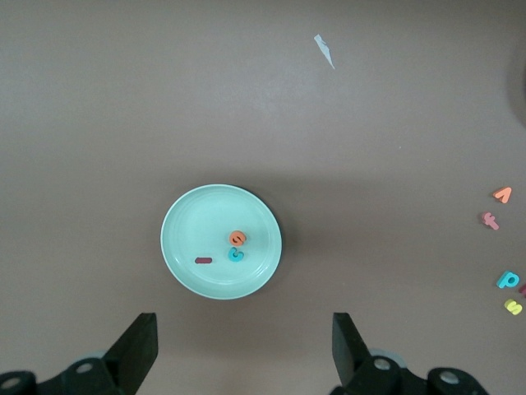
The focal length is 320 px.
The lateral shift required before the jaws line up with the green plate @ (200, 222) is 9.9 cm left.
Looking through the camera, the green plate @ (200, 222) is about 53.0 cm away.
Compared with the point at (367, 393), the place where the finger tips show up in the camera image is higher.
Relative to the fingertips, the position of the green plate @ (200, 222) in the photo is higher.
